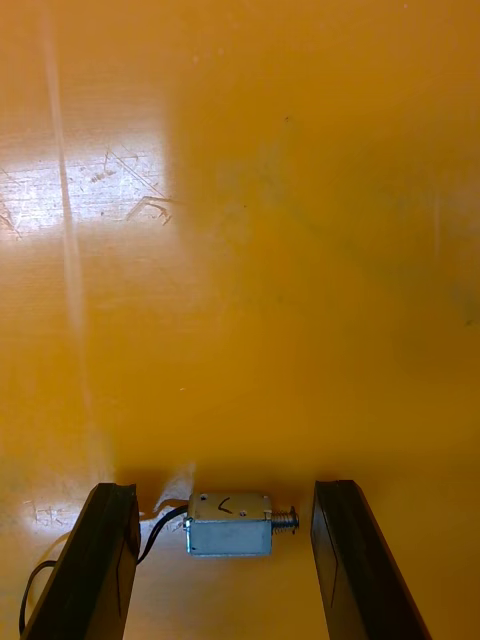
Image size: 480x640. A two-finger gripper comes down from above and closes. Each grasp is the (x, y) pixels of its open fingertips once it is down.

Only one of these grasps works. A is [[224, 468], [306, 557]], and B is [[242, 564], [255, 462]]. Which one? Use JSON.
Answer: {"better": "B", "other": "slips"}

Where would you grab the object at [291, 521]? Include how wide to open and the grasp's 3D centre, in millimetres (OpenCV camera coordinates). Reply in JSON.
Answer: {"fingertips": [[241, 458], [242, 565]], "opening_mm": 32, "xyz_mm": [3, 53, 103]}

